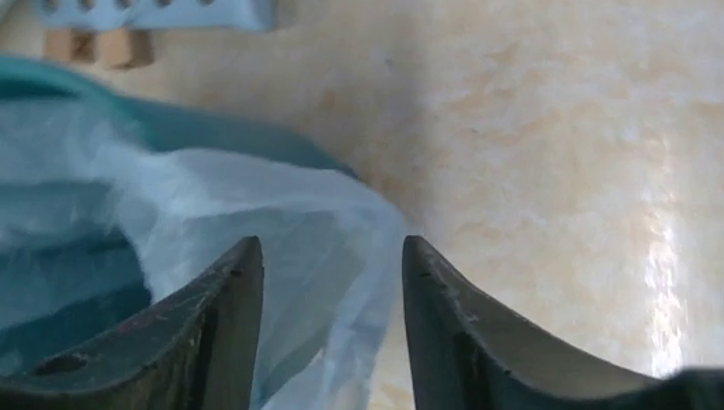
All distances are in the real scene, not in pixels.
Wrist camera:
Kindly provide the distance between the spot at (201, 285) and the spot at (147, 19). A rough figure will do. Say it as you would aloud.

four hundred forty-five millimetres

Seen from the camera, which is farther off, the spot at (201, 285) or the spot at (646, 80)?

the spot at (646, 80)

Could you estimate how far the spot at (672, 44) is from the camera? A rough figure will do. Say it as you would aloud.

three hundred ninety-nine millimetres

